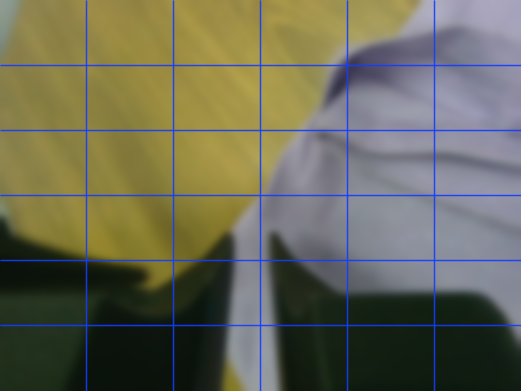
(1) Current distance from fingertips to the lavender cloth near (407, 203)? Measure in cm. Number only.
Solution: 7.2
